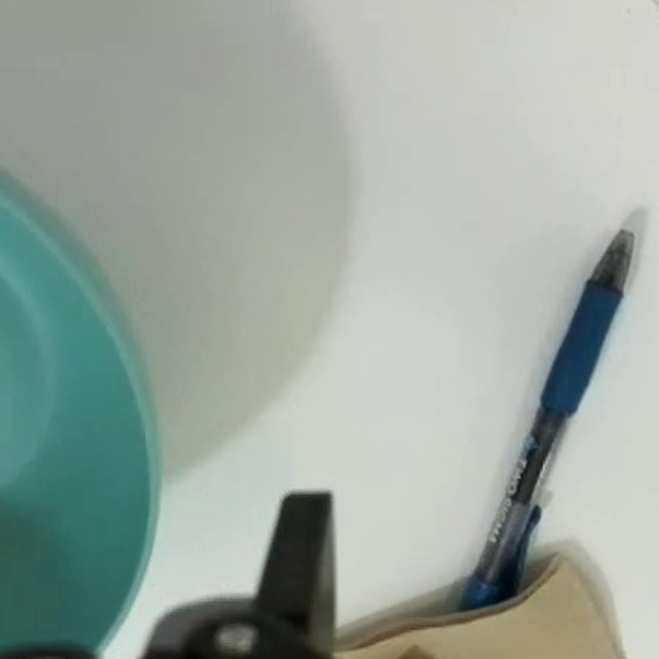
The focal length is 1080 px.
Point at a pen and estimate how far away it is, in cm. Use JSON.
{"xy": [492, 586], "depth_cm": 32.6}
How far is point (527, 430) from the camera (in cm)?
31.6
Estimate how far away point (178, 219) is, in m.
0.288
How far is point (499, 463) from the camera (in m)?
0.320
